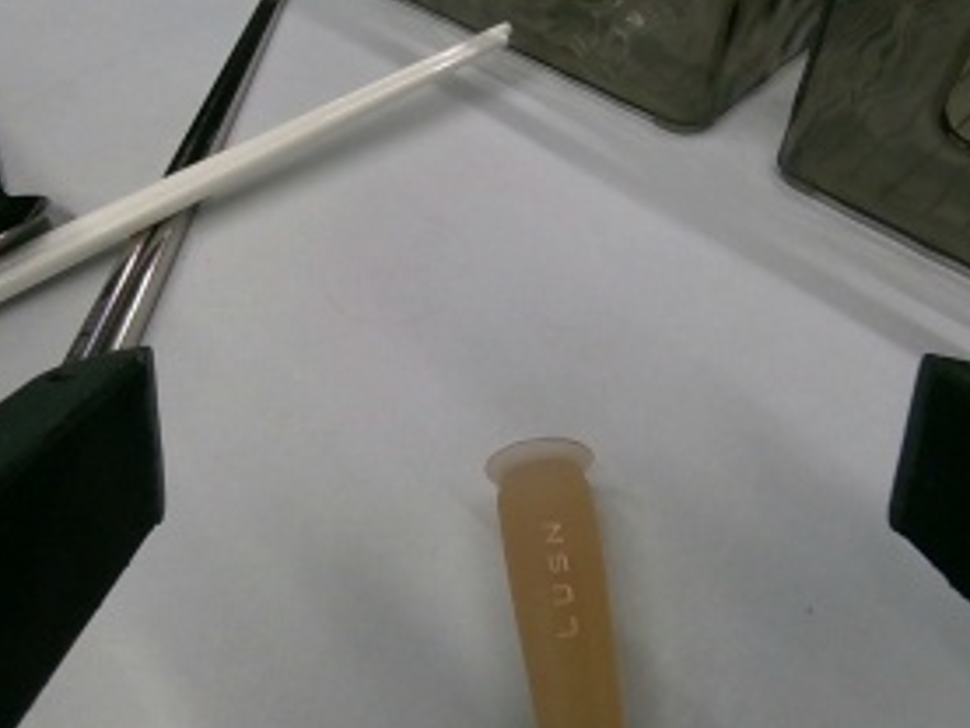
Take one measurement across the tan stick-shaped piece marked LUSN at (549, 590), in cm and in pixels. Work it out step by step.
Actual size ≈ 1.6 cm
Edge pixels: (512, 596), (606, 582)
Size in pixels = √((606 − 512)² + (596 − 582)²) = 95 px
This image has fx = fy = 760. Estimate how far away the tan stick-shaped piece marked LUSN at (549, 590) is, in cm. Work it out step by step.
Distance from the camera = focal length × actual size ÷ size in pixels = 760 × 1.6 ÷ 95 = 12.8 cm
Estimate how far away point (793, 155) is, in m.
0.201
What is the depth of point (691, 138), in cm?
22.3
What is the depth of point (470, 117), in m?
0.239
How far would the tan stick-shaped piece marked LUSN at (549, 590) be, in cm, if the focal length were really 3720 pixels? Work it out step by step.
Distance from the camera = focal length × actual size ÷ size in pixels = 3720 × 1.6 ÷ 95 = 62.7 cm
